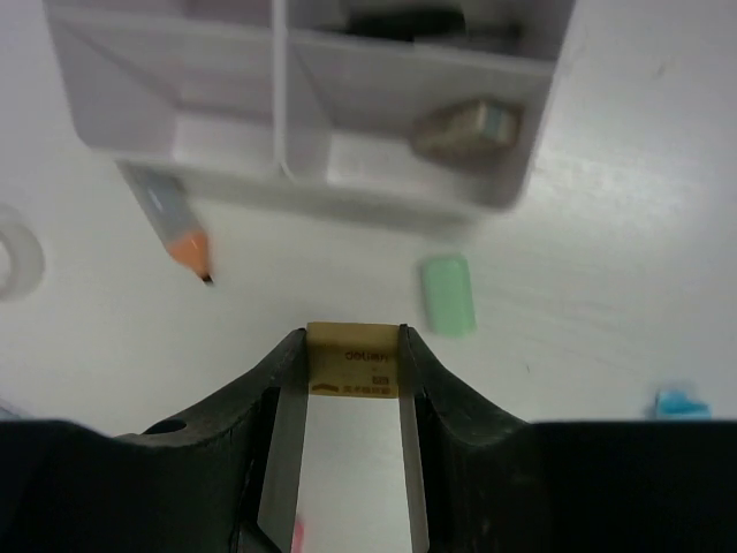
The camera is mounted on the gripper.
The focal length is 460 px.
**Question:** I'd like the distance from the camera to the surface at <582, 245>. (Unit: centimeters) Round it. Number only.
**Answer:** 24

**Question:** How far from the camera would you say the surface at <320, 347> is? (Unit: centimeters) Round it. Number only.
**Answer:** 14

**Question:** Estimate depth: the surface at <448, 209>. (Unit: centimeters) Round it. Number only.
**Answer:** 24

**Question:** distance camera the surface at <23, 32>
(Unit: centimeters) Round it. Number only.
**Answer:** 27

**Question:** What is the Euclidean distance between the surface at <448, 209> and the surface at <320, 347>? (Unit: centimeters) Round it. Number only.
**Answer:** 13

